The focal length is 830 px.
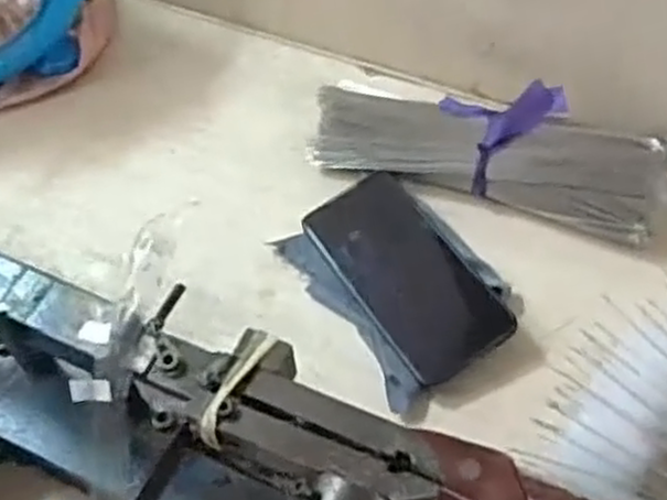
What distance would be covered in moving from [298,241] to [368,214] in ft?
0.183

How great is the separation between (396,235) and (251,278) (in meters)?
0.109

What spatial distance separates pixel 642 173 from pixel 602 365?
14.5 centimetres

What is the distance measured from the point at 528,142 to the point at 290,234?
0.184m

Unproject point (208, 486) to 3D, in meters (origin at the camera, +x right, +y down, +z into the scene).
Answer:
(-0.072, 0.136, 0.480)

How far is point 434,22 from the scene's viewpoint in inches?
25.95

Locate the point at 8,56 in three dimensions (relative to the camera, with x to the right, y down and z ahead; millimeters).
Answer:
(-273, -162, 696)

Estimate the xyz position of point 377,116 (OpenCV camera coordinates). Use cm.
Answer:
(3.3, -10.1, 62.8)

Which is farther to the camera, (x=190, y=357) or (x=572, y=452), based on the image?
(x=572, y=452)

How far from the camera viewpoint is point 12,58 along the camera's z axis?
2.287 ft

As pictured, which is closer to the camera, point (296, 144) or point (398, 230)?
point (398, 230)

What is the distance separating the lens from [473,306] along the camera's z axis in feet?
1.869

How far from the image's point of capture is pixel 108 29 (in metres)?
0.736

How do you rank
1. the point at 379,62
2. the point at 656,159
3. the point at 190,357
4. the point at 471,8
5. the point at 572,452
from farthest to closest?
the point at 379,62 > the point at 471,8 > the point at 656,159 > the point at 572,452 > the point at 190,357

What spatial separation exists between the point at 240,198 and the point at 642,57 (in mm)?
315

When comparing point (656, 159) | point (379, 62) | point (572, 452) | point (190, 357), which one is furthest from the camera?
point (379, 62)

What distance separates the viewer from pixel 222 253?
0.615 meters

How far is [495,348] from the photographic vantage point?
56.4 centimetres

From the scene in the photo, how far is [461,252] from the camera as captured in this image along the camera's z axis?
0.601 metres

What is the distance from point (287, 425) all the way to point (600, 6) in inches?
15.43

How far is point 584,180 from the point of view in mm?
587

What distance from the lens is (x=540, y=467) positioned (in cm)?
48.9

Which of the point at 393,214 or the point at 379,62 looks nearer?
the point at 393,214
